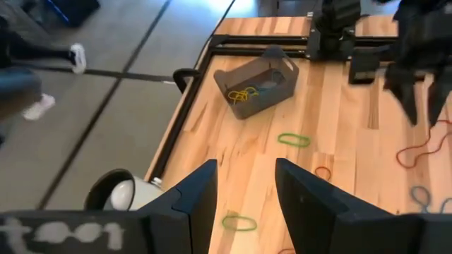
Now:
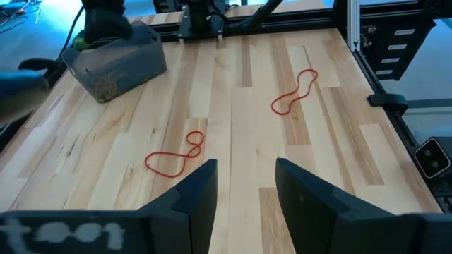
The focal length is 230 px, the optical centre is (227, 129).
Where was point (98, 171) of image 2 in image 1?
[245, 184]
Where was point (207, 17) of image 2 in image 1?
[338, 39]
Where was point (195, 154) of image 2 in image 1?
hidden
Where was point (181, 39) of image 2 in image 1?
[308, 59]
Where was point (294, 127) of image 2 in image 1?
[417, 184]
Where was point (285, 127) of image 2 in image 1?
[408, 182]
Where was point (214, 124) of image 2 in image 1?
[339, 163]
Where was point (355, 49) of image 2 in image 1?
out of view
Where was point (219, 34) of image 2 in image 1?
[348, 61]
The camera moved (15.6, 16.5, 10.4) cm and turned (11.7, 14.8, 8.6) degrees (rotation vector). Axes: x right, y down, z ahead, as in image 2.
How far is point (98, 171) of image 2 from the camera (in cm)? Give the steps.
Match in image 1: (245, 184)
Lens distortion: small
Corrected for the turn = (245, 184) rotated by (-11.7, -14.8, -8.6) degrees = (197, 239)
Disparity in x = 197 - 98 = 99 px
Pixels from centre = 197 - 227 = -30 px
Depth = (focal length · move right - pixels from centre · move ahead) / disparity = (230 · 15.6 - (-30) · 10.4) / 99 = (3588 - (-312)) / 99 = 3900 / 99 = 39.4 cm
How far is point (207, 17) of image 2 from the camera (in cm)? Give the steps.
Match in image 1: (338, 39)
Lens distortion: small
Corrected for the turn = (338, 39) rotated by (-11.7, -14.8, -8.6) degrees = (258, 85)
Disparity in y = 85 - 17 = 68 px
Pixels from centre = 85 - 129 = -44 px
Depth = (focal length · move down - pixels from centre · move ahead) / disparity = (230 · 16.5 - (-44) · 10.4) / 68 = (3795 - (-457.6)) / 68 = 4252.6 / 68 = 62.5 cm
